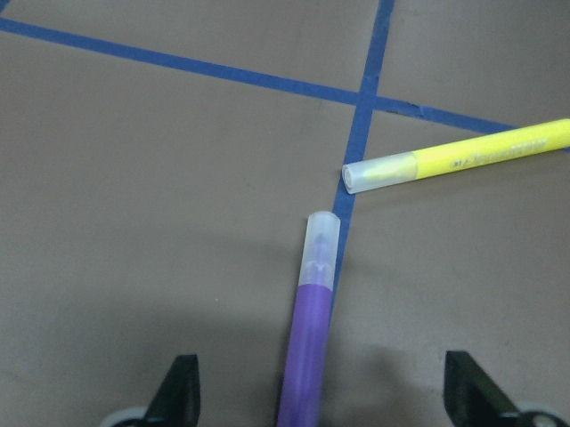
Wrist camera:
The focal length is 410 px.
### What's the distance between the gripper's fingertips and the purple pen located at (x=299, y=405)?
~1.8 cm

